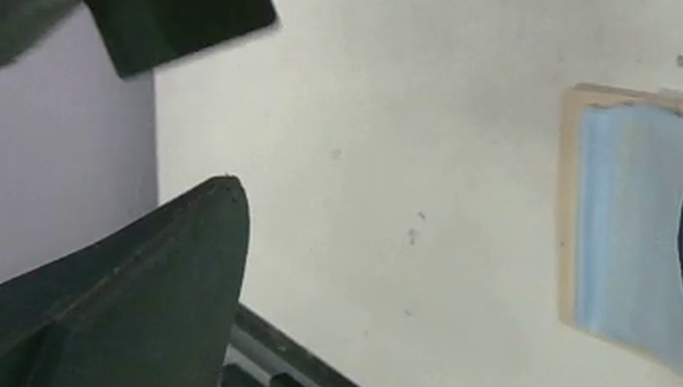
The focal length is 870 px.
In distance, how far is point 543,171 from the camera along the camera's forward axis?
37.9cm

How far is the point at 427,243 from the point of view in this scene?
18.17 inches

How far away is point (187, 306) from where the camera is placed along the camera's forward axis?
125 mm

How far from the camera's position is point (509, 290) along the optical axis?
1.348ft

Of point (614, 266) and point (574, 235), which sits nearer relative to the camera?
point (614, 266)

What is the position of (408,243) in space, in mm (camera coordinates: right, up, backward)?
(38, -26, -476)

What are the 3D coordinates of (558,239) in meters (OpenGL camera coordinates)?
(0.097, -0.020, -0.377)

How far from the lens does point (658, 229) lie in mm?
319

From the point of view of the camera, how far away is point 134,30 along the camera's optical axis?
0.252m

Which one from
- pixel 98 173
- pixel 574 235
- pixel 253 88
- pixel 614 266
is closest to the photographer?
pixel 614 266

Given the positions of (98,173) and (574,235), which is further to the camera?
(98,173)

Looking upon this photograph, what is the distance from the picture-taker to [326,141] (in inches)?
21.06

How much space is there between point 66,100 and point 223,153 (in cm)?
19.3

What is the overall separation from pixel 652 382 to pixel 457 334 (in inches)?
4.91

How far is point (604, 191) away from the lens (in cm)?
34.3

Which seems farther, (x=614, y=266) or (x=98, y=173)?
(x=98, y=173)

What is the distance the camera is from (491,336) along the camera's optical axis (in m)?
0.428

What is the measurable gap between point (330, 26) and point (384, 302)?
164 millimetres

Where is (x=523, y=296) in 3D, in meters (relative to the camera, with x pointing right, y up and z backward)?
(0.086, -0.048, -0.404)

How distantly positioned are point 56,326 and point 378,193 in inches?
16.07

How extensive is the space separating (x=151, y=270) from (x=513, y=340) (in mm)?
327

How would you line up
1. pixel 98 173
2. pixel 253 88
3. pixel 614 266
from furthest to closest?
pixel 98 173, pixel 253 88, pixel 614 266

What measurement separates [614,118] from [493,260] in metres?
0.110
